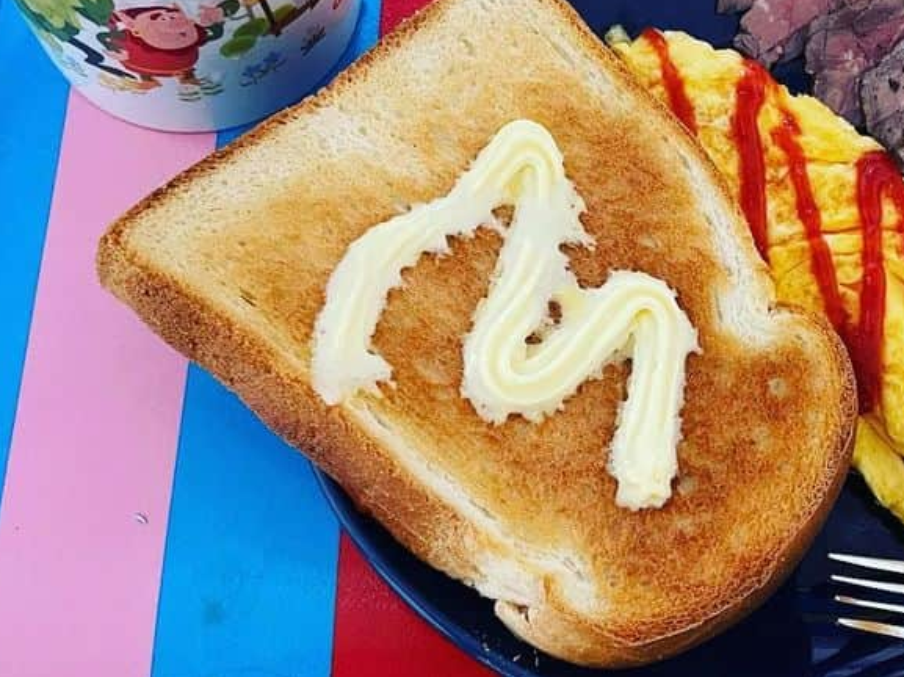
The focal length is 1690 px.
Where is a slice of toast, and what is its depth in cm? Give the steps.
Location: (423, 423)
Endpoints: (265, 124), (788, 571)
Apparent span = √((788 − 265)² + (571 − 124)²) = 688 px
Actual span ≈ 12.2 cm
Depth = focal length × actual span / apparent span = 1690 × 12.2 / 688 = 30.0 cm
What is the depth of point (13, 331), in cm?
33.3
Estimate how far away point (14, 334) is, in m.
0.333
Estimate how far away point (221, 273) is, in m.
0.298
